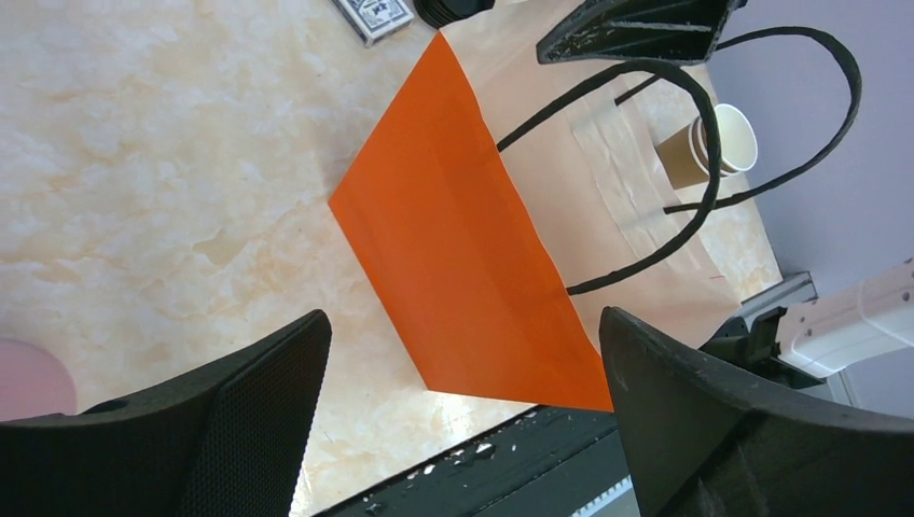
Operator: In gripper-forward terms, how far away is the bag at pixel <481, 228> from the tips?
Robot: 0.112 m
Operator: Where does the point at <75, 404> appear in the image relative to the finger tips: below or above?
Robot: below
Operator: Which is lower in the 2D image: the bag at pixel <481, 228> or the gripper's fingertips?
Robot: the gripper's fingertips
